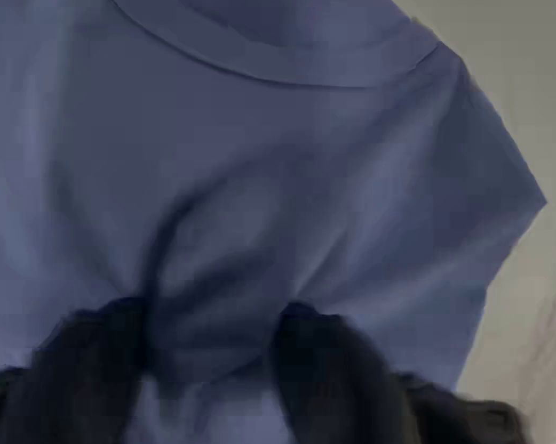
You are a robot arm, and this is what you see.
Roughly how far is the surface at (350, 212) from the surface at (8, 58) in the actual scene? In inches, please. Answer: 7.2 inches
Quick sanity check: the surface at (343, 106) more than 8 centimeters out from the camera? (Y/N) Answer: Y
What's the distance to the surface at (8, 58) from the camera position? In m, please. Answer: 0.082 meters
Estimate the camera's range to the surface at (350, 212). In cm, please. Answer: 15.5 centimeters
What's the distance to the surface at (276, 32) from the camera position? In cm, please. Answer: 11.9 centimeters
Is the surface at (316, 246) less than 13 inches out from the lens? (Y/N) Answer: Y
